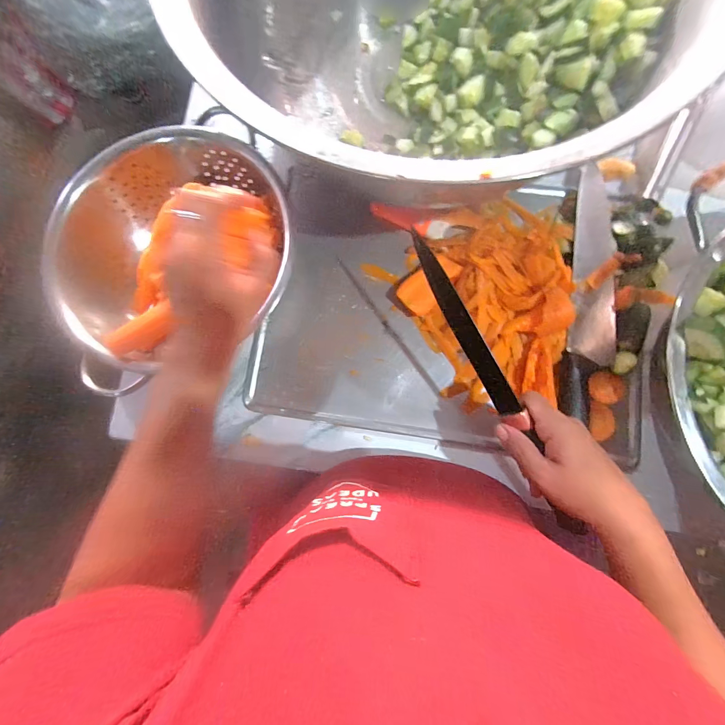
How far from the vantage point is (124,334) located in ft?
1.143

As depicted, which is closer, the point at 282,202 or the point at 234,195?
the point at 234,195

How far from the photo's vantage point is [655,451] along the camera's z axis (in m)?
0.390

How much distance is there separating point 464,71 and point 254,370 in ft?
1.447

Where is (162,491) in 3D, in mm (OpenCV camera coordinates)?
(-148, 95, 254)

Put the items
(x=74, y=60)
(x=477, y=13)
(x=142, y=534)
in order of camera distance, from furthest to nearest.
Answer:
(x=74, y=60)
(x=477, y=13)
(x=142, y=534)

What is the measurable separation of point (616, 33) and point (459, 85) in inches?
6.08

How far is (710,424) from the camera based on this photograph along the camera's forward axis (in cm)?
28.8

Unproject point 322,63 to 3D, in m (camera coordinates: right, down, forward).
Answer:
(-0.055, -0.414, 0.476)

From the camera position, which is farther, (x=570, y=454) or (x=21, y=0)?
(x=21, y=0)

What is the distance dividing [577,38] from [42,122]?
1.747 meters

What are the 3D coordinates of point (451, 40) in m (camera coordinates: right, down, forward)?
(0.113, -0.409, 0.435)

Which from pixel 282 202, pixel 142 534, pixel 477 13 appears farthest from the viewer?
pixel 477 13

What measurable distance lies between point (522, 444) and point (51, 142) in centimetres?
188.2

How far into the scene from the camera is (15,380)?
4.365ft

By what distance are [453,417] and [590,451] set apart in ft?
0.478

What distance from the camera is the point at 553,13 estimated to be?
0.370 meters

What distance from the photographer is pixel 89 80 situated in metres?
1.208

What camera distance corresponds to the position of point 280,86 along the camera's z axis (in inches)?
17.94

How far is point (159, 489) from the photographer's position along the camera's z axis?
0.253 m

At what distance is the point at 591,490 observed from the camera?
0.269 metres

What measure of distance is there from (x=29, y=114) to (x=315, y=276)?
1571 mm

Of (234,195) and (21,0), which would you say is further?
(21,0)
